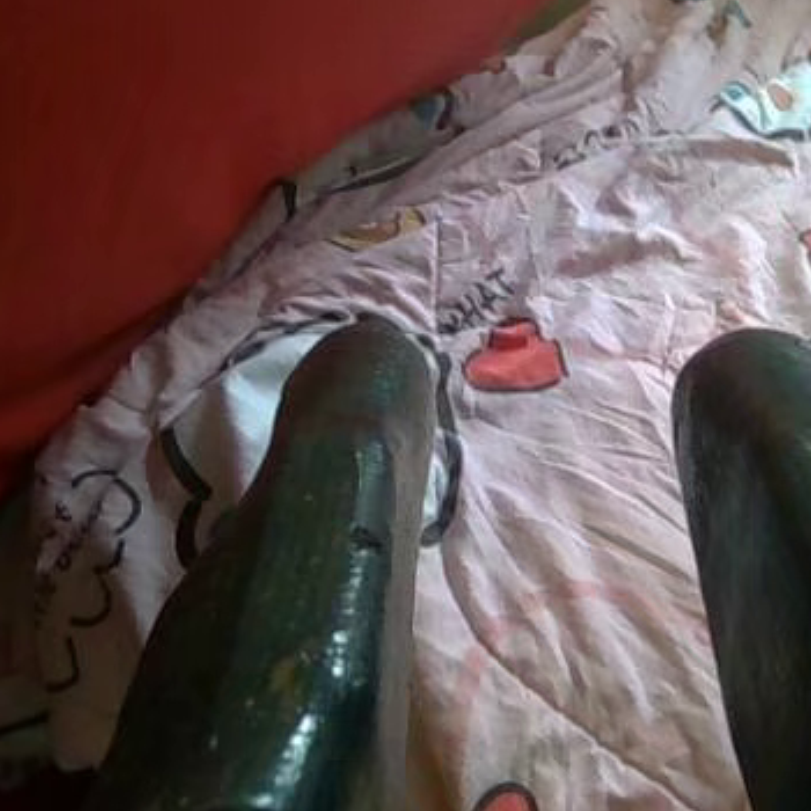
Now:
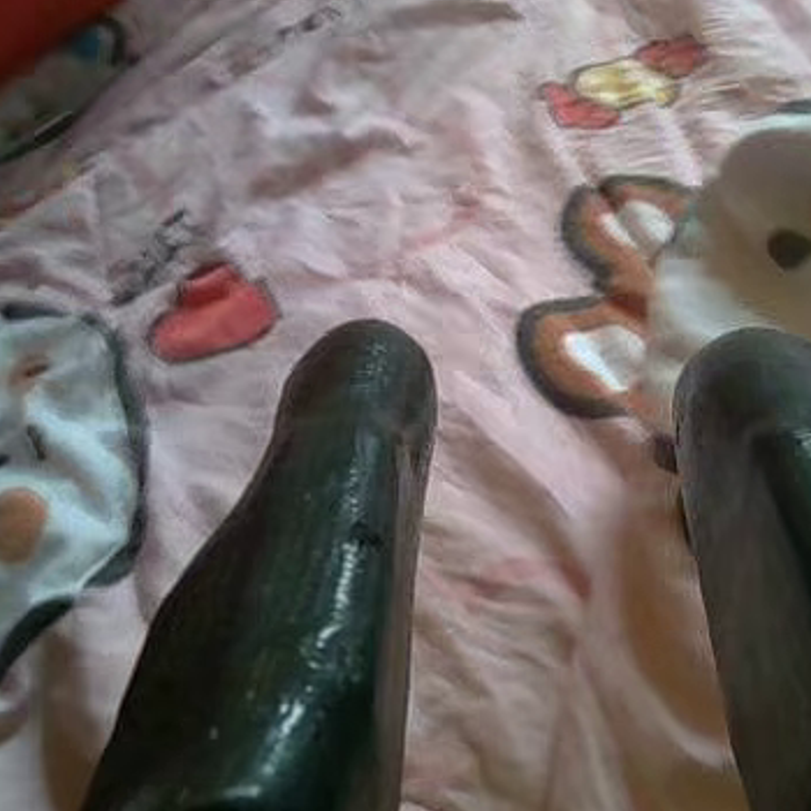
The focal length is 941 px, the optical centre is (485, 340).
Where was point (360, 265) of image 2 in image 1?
[634, 349]
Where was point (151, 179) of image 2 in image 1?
[482, 239]
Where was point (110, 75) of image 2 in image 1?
[438, 137]
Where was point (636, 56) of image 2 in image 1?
out of view
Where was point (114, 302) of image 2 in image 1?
[438, 330]
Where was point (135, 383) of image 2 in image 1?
[450, 398]
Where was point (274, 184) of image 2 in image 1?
[575, 265]
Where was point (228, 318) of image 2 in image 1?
[527, 365]
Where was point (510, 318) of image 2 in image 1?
hidden
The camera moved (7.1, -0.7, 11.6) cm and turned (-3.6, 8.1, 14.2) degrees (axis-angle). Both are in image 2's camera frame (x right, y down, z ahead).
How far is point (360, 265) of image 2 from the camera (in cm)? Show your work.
Match in image 1: (634, 349)
Lens distortion: small
Corrected for the turn = (634, 349) rotated by (3.6, -8.1, -14.2) degrees = (492, 270)
Disparity in x = 492 - 360 = 132 px
Pixels from centre = 492 - 485 = 7 px
Depth = (focal length × move right - pixels from centre × move ahead) / disparity = (941 × 7.1 - 7 × 11.6) / 132 = (6681.1 - 81.2) / 132 = 6599.9 / 132 = 50.0 cm
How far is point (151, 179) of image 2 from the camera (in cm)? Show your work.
Match in image 1: (482, 239)
Lens distortion: small
Corrected for the turn = (482, 239) rotated by (3.6, -8.1, -14.2) degrees = (316, 198)
Disparity in x = 316 - 151 = 165 px
Pixels from centre = 316 - 485 = -169 px
Depth = (focal length × move right - pixels from centre × move ahead) / disparity = (941 × 7.1 - (-169) × 11.6) / 165 = (6681.1 - (-1960.4)) / 165 = 8641.5 / 165 = 52.4 cm
